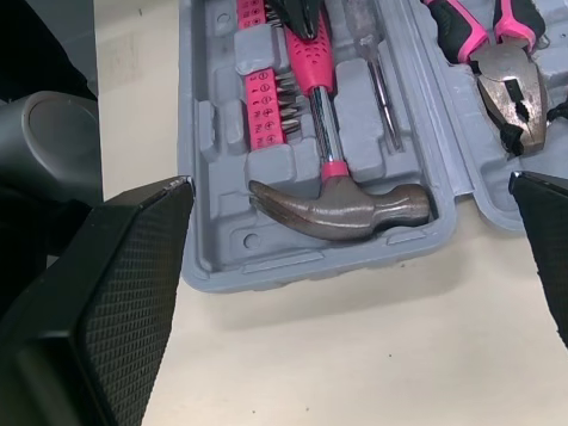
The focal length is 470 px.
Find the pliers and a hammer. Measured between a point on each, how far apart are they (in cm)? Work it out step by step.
Pliers: at (511, 84), depth: about 21.0 cm
Hammer: at (346, 214), depth: about 20.7 cm
Offset across the image: about 9.5 cm
Depth offset = 21.0 - 20.7 = 0.3 cm
Total distance = sqrt(offset across the image^2 + depth offset^2) = sqrt(9.5^2 + 0.3^2) = 9.5 cm
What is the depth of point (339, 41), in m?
0.258
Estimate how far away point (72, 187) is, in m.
0.359
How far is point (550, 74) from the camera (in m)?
0.214
